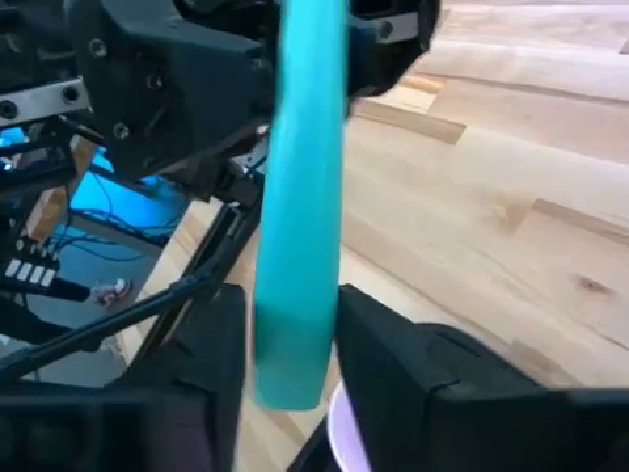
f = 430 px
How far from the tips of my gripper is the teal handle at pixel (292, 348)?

1.4 centimeters

